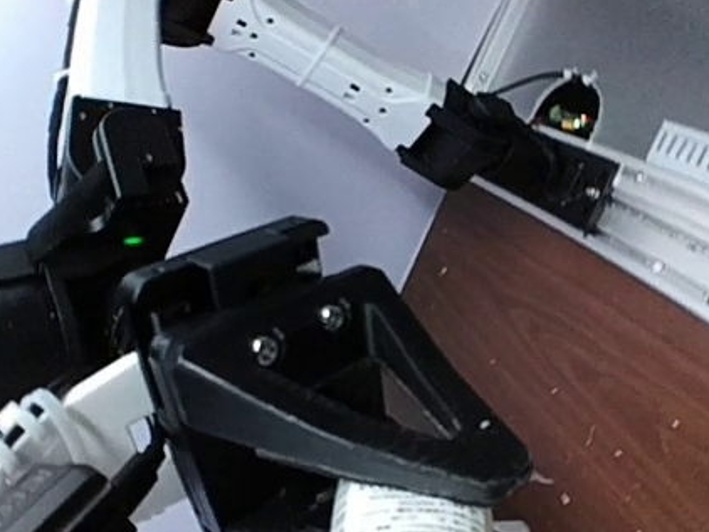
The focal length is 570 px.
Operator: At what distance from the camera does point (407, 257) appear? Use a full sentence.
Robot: The z-distance from the camera to point (407, 257) is 0.791 m.
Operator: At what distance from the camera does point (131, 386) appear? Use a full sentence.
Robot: The z-distance from the camera to point (131, 386) is 0.149 m.
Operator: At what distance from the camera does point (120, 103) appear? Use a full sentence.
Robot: The z-distance from the camera to point (120, 103) is 0.260 m.
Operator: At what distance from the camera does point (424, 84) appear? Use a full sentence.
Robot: The z-distance from the camera to point (424, 84) is 0.440 m.
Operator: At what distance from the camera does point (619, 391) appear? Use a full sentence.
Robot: The z-distance from the camera to point (619, 391) is 0.397 m.
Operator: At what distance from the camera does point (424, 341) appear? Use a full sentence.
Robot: The z-distance from the camera to point (424, 341) is 0.135 m.
